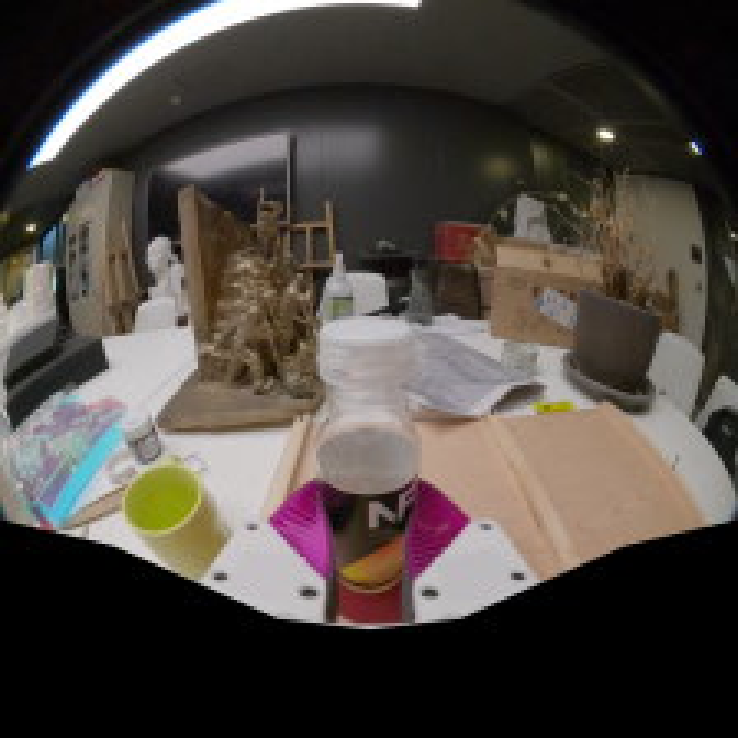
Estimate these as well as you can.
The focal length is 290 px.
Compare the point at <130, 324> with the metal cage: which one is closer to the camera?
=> Not in view
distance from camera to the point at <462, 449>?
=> 34.7 centimeters
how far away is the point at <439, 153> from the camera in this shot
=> 192.5 centimeters
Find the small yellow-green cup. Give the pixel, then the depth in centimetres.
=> <166, 502>, 18.6 centimeters
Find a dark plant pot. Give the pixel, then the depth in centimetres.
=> <614, 337>, 38.5 centimeters
